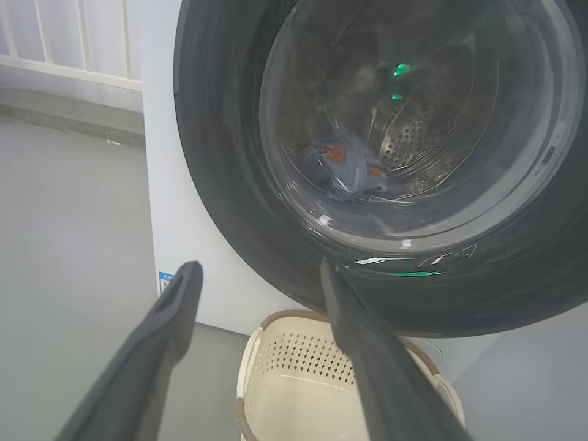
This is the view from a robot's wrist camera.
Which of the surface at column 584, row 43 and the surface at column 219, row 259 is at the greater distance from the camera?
surface at column 219, row 259
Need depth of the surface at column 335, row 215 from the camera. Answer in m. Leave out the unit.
0.438
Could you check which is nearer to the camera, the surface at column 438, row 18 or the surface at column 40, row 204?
surface at column 438, row 18
